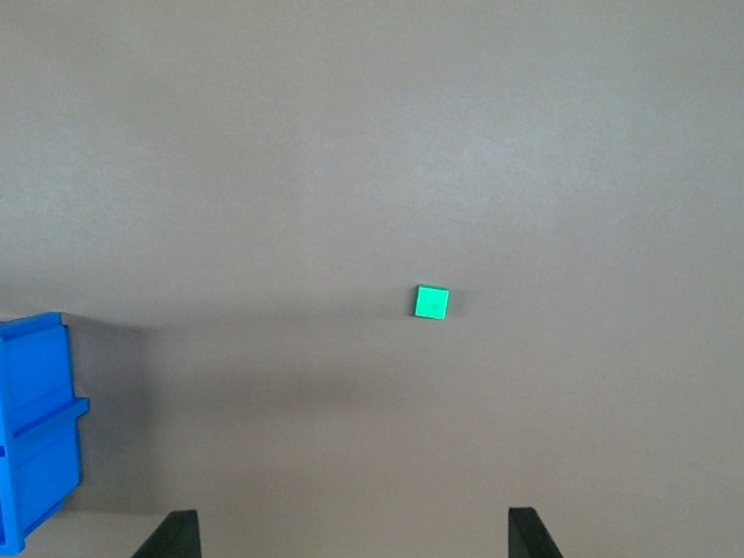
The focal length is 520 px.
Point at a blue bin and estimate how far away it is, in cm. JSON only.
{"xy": [18, 408], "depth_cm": 57.7}
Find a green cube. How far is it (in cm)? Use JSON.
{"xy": [432, 300], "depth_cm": 62.6}
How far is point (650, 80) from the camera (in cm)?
60.3
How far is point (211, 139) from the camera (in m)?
0.632
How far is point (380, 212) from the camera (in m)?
0.643
